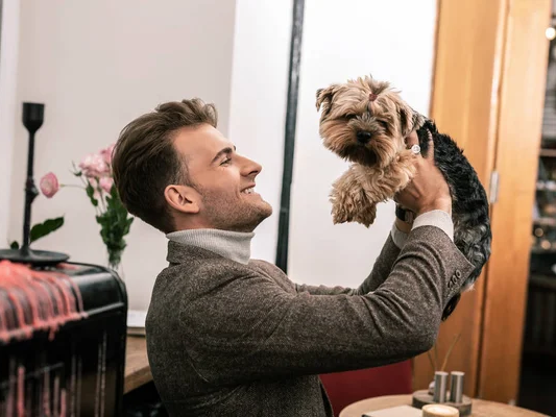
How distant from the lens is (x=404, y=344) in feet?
4.01

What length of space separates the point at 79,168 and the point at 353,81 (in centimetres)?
127

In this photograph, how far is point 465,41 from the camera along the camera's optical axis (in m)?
3.14

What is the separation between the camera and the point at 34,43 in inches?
109

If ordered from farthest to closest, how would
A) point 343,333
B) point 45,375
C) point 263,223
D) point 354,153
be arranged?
point 263,223 > point 354,153 > point 343,333 > point 45,375

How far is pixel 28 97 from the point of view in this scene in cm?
277

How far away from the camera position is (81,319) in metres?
1.03

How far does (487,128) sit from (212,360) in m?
2.18

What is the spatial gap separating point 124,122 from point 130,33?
1.09 feet

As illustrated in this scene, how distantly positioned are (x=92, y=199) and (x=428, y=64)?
1.60m

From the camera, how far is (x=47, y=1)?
2.75 meters

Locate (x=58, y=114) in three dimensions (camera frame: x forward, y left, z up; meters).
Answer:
(2.76, 0.84, 0.36)

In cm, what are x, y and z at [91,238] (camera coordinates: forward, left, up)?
(278, 72, -11)

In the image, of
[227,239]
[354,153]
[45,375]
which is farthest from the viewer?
[354,153]

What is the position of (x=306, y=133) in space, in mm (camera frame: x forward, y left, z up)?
(3280, -128, 339)

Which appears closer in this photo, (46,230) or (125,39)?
(46,230)

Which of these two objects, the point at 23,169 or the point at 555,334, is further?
the point at 555,334

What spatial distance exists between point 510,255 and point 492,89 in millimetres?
765

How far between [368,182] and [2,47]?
5.62 feet

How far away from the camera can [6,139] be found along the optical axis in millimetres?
2761

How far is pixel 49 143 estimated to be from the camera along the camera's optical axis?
9.11 ft

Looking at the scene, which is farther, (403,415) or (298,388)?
(403,415)

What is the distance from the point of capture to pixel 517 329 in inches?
131
